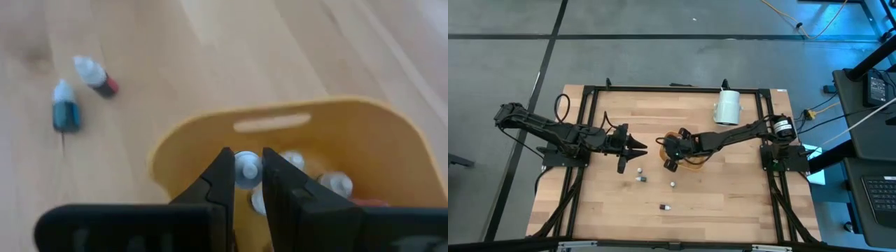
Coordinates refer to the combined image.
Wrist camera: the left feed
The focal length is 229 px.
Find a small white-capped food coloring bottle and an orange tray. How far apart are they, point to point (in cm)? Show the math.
Small white-capped food coloring bottle: pixel (246, 167), depth ≈ 9.5 cm
Orange tray: pixel (280, 116), depth ≈ 13.3 cm
Offset across the image ≈ 3.2 cm
Depth offset = 13.3 − 9.5 = 3.8 cm
Straight-line distance = √(offset across the image² + depth offset²) = √(3.2² + 3.8²) = 5.0 cm
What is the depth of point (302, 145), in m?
0.169
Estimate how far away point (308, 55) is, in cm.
22.6
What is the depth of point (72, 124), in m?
0.190
